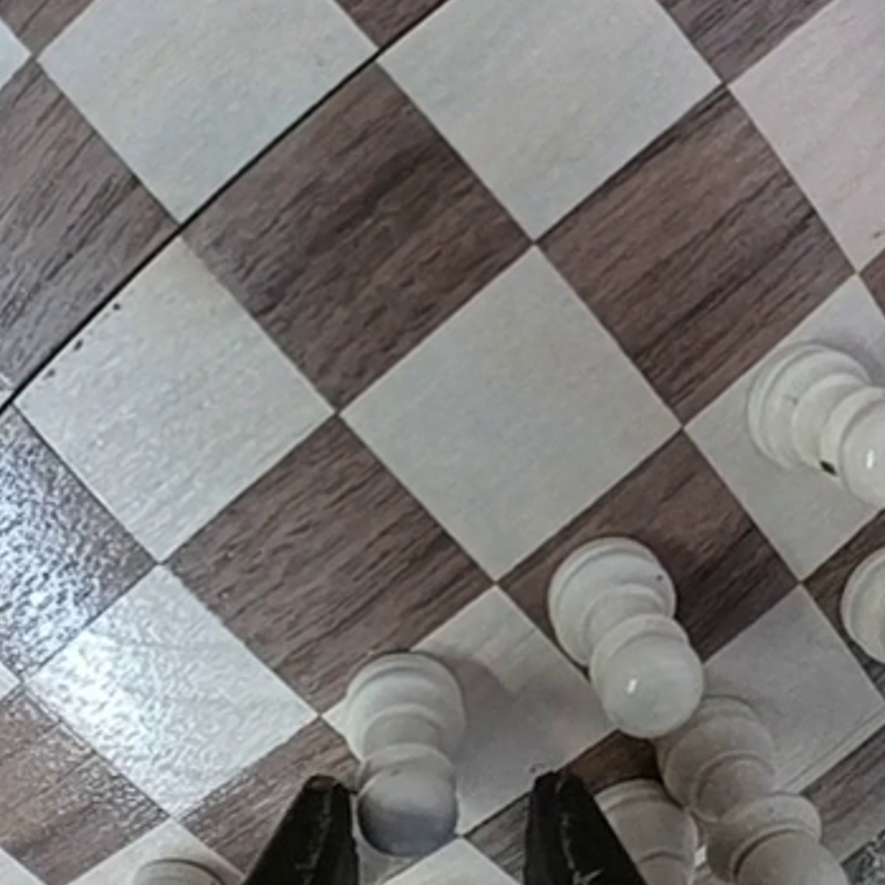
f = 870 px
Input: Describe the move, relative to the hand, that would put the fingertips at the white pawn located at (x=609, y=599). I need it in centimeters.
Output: 2.0cm right, 2.1cm up and 1.5cm forward.
